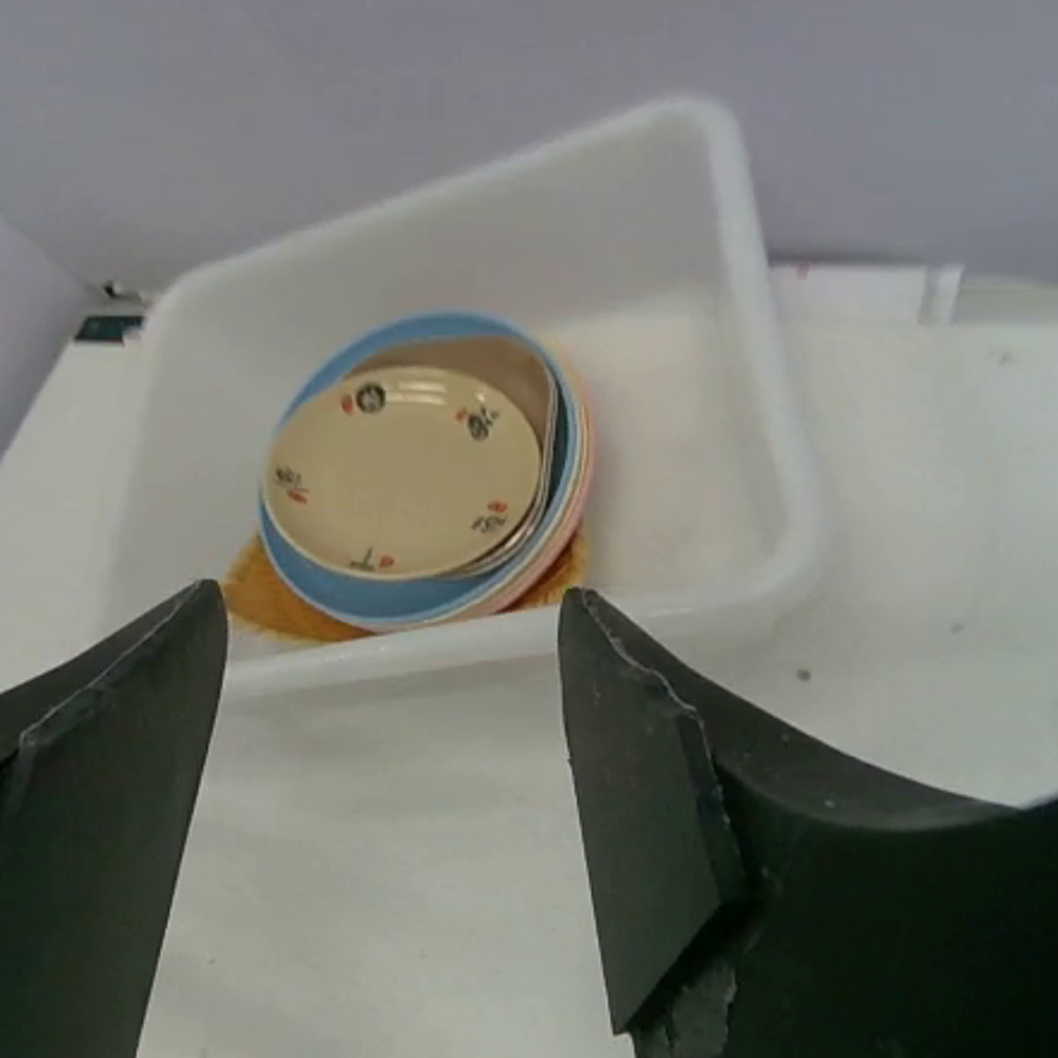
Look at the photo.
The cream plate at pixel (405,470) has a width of 0.149 metres.
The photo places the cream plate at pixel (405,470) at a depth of 0.528 metres.
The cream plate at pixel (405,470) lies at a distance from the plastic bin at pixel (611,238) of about 0.197 metres.
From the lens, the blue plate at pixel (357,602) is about 0.503 metres away.
